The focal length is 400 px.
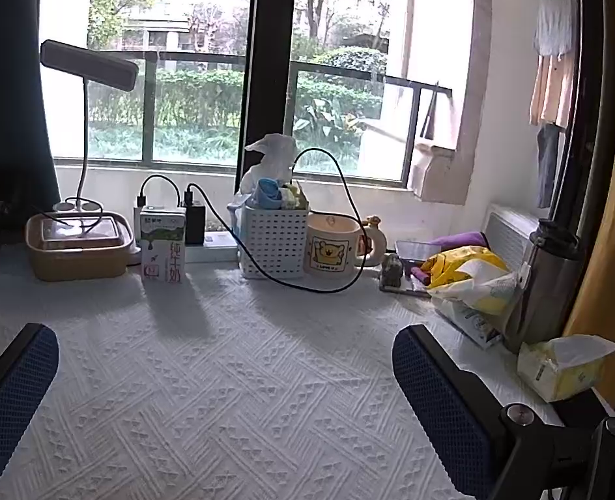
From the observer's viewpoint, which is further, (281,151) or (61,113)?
(61,113)

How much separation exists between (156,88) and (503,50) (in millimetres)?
2007

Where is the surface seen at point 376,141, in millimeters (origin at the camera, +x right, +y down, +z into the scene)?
(430, -642, 2343)

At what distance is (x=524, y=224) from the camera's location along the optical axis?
6.516ft

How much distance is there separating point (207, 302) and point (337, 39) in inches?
78.98

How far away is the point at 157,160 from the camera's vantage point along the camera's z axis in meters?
2.07

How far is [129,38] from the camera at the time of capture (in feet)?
5.68

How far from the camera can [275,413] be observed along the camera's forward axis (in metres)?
0.37

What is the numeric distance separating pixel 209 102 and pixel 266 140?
5.070 feet

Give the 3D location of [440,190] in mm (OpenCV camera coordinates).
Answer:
(819, -342, 2327)

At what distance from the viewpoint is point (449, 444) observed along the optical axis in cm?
8.7

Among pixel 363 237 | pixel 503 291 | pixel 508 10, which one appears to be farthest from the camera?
pixel 508 10

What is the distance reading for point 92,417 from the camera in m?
0.31

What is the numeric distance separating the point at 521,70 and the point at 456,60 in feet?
1.36

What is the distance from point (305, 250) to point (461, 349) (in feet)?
0.95

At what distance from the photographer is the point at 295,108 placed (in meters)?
2.15

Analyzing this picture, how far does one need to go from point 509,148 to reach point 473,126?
0.845 ft

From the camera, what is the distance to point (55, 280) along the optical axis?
496 mm

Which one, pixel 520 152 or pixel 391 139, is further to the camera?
pixel 391 139

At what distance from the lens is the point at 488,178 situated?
89.69 inches

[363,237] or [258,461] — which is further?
[363,237]

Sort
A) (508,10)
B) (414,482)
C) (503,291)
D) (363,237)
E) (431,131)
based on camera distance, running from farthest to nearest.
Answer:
(431,131) > (508,10) > (363,237) > (503,291) > (414,482)

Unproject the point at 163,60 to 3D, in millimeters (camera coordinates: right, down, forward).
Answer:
(-729, -997, 1843)
